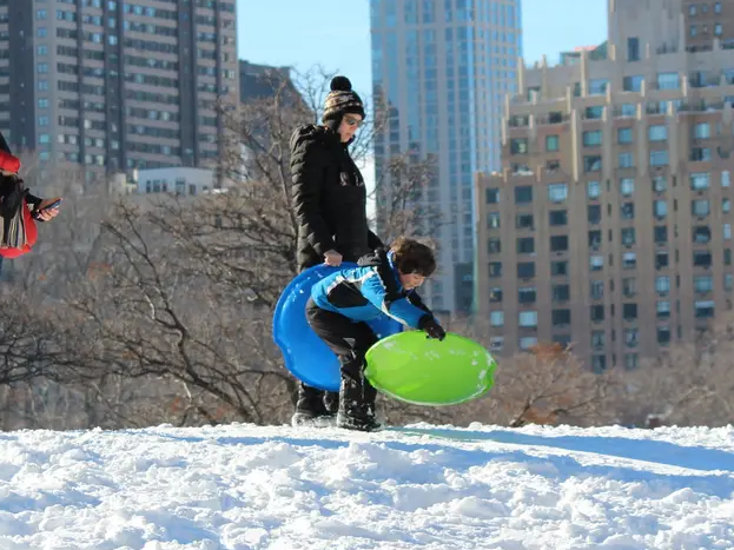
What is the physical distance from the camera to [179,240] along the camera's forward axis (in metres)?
32.1

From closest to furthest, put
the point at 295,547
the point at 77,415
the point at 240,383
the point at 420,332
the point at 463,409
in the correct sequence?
the point at 295,547
the point at 420,332
the point at 240,383
the point at 463,409
the point at 77,415

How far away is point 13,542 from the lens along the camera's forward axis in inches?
338

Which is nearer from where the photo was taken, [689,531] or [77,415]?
[689,531]

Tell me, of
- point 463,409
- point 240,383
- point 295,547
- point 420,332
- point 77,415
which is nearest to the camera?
point 295,547

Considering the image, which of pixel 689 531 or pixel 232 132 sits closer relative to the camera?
pixel 689 531

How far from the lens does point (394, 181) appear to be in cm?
3301

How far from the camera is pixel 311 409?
1270 centimetres

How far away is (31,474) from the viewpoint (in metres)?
9.79

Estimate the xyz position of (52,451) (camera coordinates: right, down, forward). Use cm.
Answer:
(-158, 89, 1043)

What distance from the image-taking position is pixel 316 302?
1224 centimetres

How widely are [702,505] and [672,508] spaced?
0.17 m

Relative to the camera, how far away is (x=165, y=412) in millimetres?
34238

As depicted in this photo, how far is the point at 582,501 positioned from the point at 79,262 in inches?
2264

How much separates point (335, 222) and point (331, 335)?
0.82m

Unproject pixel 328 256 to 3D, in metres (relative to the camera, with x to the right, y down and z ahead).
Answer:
(-0.23, -0.11, 12.29)

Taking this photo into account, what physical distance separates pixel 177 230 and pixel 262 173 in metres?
1.58

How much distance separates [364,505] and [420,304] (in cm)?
251

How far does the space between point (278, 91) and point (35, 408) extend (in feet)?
69.7

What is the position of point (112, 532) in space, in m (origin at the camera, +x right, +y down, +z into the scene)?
(-1.07, 1.08, 8.74)

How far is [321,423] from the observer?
12460 mm

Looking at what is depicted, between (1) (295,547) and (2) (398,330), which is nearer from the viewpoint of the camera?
(1) (295,547)

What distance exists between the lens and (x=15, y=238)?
1147 cm
